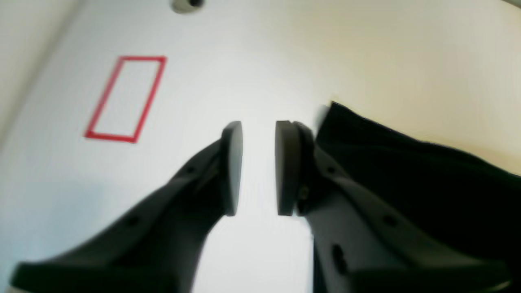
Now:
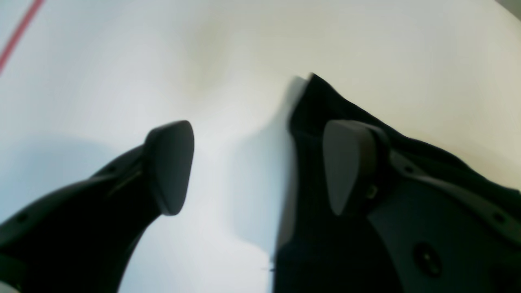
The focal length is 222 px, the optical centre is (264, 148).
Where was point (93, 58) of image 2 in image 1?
[201, 110]
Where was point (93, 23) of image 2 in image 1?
[199, 89]
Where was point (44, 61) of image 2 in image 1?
[177, 115]
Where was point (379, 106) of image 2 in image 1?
[399, 116]
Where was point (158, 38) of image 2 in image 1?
[235, 92]
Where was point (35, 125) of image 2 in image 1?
[175, 150]
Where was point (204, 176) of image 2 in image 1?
[267, 175]
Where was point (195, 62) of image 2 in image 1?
[258, 104]
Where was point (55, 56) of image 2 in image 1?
[182, 111]
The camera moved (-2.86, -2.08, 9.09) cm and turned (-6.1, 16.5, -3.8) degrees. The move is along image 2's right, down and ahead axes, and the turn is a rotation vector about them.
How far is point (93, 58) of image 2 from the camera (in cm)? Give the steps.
Same point in image 1: (201, 110)
Lens distortion: small
Corrected for the turn = (201, 110) rotated by (6.1, -16.5, 3.8) degrees = (125, 71)
Shift in x = 125 - 93 = 32 px
Pixels from centre = 125 - 264 = -139 px
Depth = (focal length * move right - pixels from centre * move ahead) / shift = (222 * (-2.86) - (-139) * 9.09) / 32 = (-634.92 - (-1263.51)) / 32 = 628.59 / 32 = 19.6 cm
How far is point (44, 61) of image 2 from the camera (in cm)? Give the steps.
Same point in image 1: (177, 115)
Lens distortion: too large to triangulate
Estimated depth: about 18.2 cm
